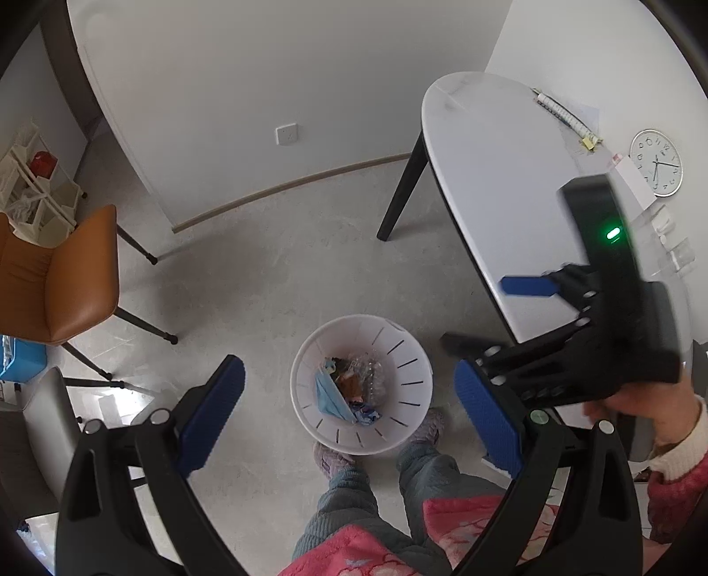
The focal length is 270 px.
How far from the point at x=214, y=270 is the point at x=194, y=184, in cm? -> Around 38.5cm, point to point.
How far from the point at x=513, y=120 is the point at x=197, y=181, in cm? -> Around 114.3cm, point to point.
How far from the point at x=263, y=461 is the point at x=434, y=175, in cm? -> Around 98.6cm, point to point.
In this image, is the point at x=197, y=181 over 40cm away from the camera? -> yes
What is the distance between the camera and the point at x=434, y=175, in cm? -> Roughly 35.8cm from the viewpoint.
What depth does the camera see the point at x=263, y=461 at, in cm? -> That's 79.4cm.
